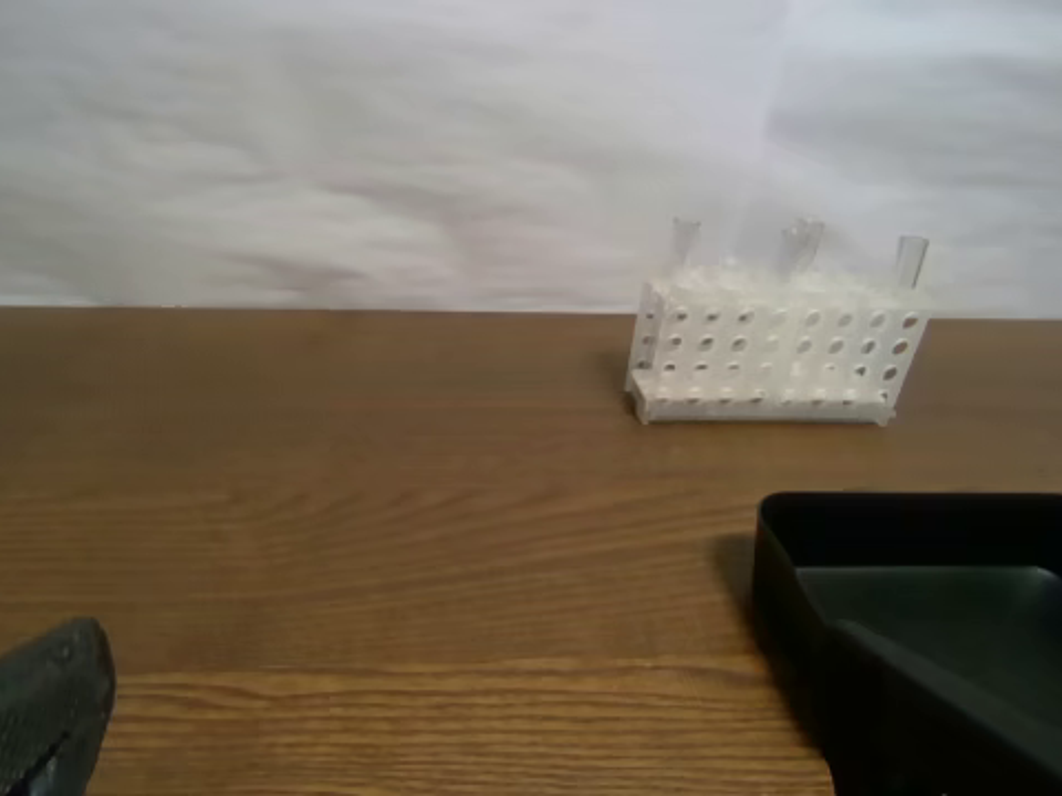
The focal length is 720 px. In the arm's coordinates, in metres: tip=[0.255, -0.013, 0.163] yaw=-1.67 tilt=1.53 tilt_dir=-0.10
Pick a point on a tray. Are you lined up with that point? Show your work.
Tray: pixel (793, 609)
Spot straight below the gripper: below the picture
Gap right in the picture ≈ 0.143 m
Gap up in the picture ≈ 0.158 m
Picture right, in the arm's axes = (cos(yaw), sin(yaw)) = (cos(-1.67), sin(-1.67)) = (-0.099, -0.995)
Picture up, in the arm's axes = (-sin(yaw), cos(yaw)) = (0.995, -0.099)
Move = gap right * picture right + gap up * picture up = 0.143 * (-0.099, -0.995) + 0.158 * (0.995, -0.099) = (0.143, -0.158) m
New position = tip + move = (0.255, -0.013) + (0.143, -0.158) = (0.398, -0.171) m
Length of the move = sqrt(0.143^2 + (-0.158)^2) = 0.213 m
Lined up (within 0.02 m)? 0.213 >= 0.02, so no
